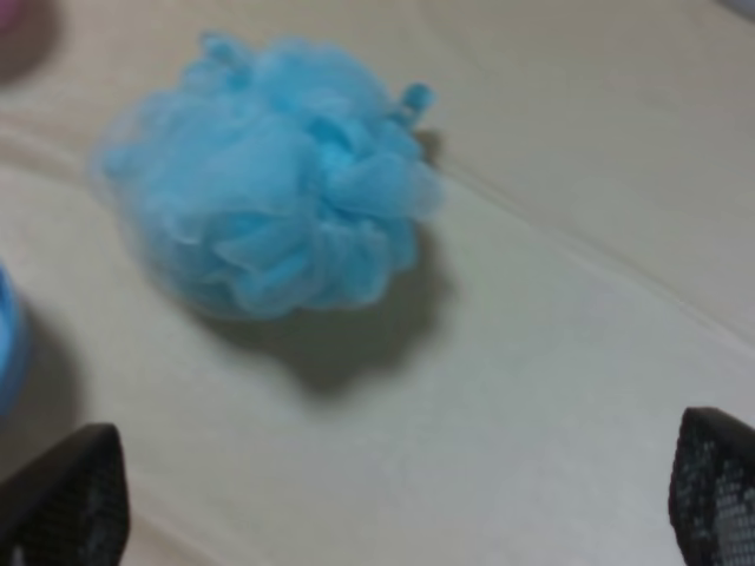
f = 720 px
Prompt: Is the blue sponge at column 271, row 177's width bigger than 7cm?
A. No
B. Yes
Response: B. Yes

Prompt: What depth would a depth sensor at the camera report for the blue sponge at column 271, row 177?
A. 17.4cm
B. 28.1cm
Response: B. 28.1cm

